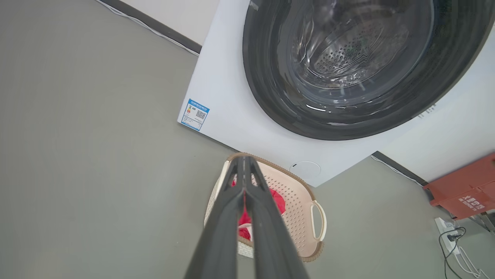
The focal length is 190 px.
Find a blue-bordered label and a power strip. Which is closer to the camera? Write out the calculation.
Blue-bordered label: pixel (196, 111), depth ≈ 66.5 cm
Power strip: pixel (444, 226), depth ≈ 132.0 cm
Compare the depths: 66.5 < 132.0
Answer: blue-bordered label
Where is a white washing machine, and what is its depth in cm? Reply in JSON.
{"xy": [325, 73], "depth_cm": 52.5}
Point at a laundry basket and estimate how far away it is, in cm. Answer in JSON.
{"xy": [284, 182], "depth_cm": 61.8}
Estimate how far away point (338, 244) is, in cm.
76.8
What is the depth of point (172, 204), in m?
0.527
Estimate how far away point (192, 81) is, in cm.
57.6
